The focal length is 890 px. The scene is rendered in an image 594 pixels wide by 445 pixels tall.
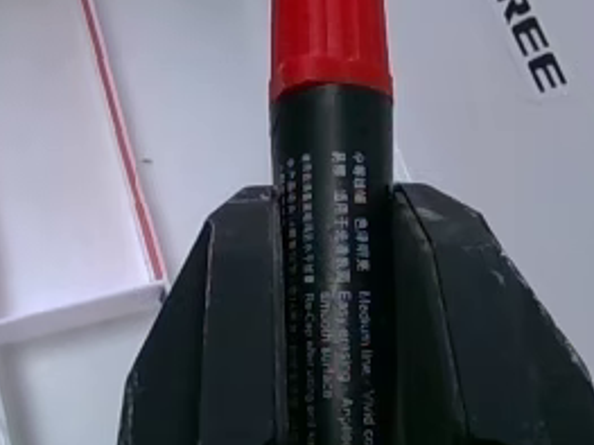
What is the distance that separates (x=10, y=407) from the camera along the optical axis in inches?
6.83

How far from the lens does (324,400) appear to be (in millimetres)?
105

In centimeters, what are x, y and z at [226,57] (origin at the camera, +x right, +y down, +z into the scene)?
(-1.7, -3.9, 20.9)

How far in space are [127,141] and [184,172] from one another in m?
0.01

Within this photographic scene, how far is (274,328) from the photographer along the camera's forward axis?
0.300ft

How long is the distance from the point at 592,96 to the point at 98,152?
4.10 inches

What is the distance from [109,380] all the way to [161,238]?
3.1 cm

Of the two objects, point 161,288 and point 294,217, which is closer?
point 294,217

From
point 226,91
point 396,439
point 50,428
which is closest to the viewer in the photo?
point 396,439

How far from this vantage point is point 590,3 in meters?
0.16

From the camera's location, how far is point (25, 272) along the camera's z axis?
7.17 inches

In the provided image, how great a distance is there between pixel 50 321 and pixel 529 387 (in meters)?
0.12

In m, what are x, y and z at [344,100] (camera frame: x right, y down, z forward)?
(0.006, -0.016, 0.115)

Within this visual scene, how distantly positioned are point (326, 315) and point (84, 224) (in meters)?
0.10

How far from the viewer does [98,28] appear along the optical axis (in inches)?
7.99

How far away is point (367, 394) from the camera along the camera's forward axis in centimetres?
10.6

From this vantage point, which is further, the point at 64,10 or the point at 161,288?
the point at 64,10

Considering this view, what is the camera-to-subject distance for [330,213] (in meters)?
0.11

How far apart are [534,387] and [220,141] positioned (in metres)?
0.13

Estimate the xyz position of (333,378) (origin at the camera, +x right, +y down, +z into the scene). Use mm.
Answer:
(4, 18, 106)

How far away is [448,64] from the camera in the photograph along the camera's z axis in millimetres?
183

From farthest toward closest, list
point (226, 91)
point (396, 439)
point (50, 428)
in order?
point (226, 91), point (50, 428), point (396, 439)

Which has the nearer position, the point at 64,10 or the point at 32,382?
the point at 32,382
